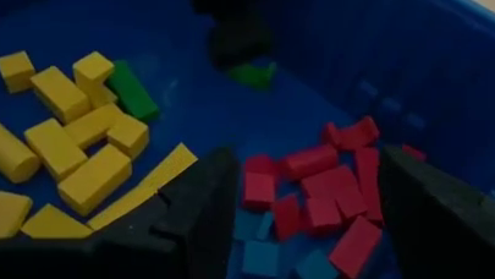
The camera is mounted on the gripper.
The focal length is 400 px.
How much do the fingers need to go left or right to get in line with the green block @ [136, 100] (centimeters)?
Left: 15.8 centimeters.
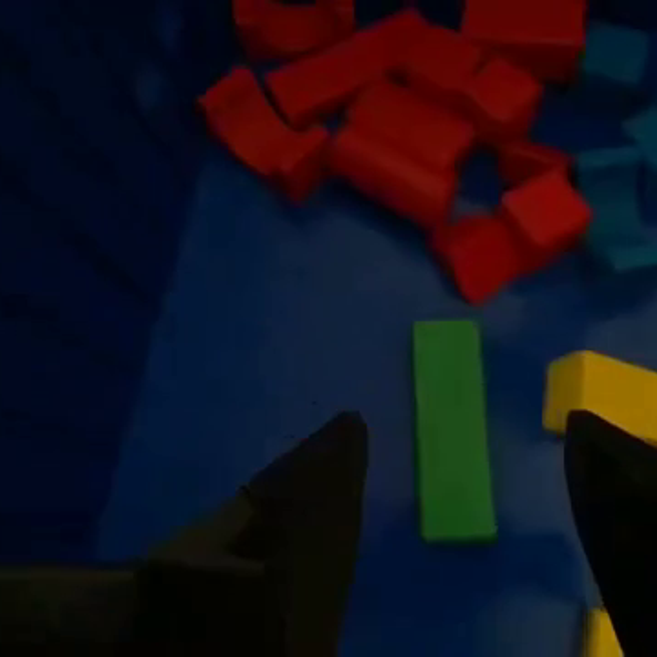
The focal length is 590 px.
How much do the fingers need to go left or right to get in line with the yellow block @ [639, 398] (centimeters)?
Right: 8.1 centimeters.
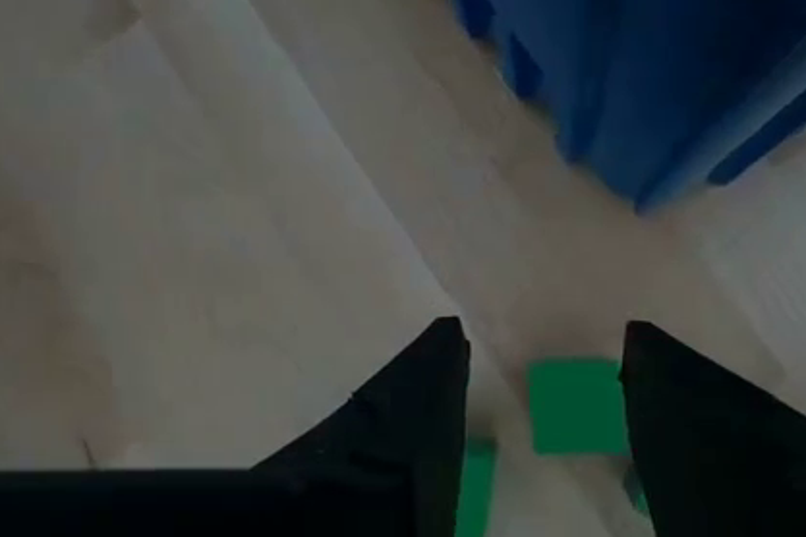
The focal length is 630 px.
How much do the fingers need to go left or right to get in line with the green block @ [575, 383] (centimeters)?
Right: 1.7 centimeters.
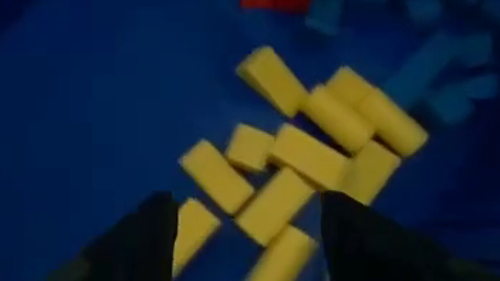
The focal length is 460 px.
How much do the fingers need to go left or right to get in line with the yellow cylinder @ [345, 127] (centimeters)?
Right: 10.3 centimeters.
